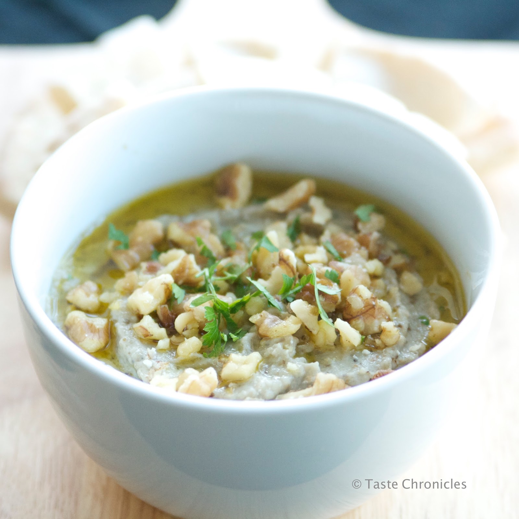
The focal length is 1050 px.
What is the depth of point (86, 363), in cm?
23.7
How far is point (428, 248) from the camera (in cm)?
31.7
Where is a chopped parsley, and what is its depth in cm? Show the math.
Location: (323, 289)
Edge pixels: (312, 265), (331, 325)
Size in pixels = sqrt((331 - 312)^2 + (325 - 265)^2) = 63 px
True size ≈ 1.7 cm
Depth = focal length * true size / size in pixels = 1050 * 1.7 / 63 = 28.3 cm
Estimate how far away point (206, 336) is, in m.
0.273
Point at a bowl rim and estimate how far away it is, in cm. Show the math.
Location: (272, 405)
Edge pixels: (28, 314), (497, 223)
Size in pixels = sqrt((497 - 28)^2 + (314 - 223)^2) = 478 px
True size ≈ 11.2 cm
Depth = focal length * true size / size in pixels = 1050 * 11.2 / 478 = 24.6 cm
